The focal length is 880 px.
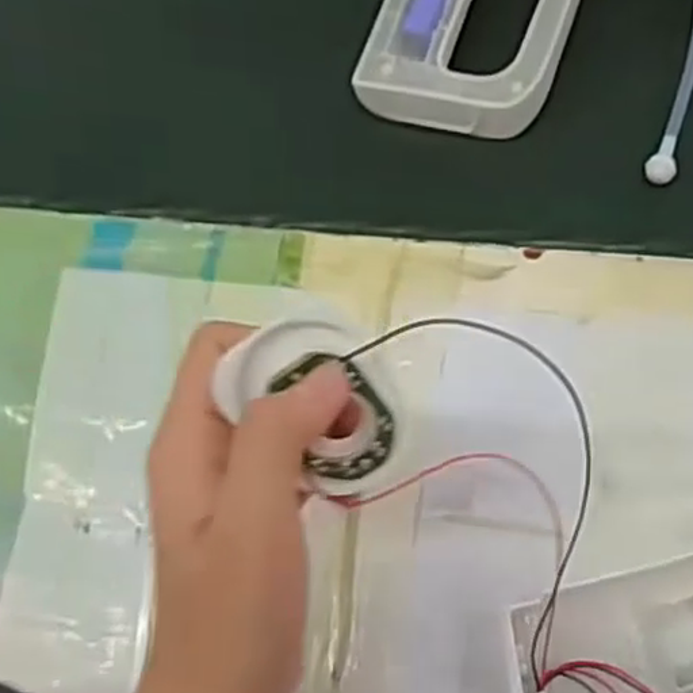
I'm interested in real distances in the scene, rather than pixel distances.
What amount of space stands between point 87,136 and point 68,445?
67.1 cm

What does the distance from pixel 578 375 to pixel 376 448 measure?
5.56 inches

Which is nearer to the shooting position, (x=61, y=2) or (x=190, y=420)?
(x=190, y=420)

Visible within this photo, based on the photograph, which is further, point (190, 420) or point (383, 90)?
point (383, 90)

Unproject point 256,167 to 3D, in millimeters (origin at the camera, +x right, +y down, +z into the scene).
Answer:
(-68, -141, 781)

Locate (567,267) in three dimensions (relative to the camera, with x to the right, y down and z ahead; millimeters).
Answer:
(101, -36, 403)

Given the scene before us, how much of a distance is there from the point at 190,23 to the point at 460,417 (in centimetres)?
47.5

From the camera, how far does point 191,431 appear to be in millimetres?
267

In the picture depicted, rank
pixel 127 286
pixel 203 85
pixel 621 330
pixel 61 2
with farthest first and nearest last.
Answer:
pixel 61 2 > pixel 203 85 > pixel 127 286 > pixel 621 330

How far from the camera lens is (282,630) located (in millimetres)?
249

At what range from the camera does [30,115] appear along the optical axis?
3.239 feet

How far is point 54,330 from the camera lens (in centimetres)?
43.0

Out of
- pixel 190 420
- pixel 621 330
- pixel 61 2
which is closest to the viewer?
pixel 190 420

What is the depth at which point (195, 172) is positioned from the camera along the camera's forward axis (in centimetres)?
78.0

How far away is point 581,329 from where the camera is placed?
387 millimetres

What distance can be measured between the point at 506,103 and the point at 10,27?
2.238 feet

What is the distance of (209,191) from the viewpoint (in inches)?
30.76

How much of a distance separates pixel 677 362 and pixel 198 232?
228 millimetres

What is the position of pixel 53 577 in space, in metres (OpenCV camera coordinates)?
(-0.124, 0.101, 0.396)

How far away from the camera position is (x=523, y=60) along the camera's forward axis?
43.3cm

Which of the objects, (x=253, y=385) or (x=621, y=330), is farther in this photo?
(x=621, y=330)

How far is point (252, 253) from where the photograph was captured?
43.3cm

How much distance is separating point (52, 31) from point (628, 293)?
0.771m
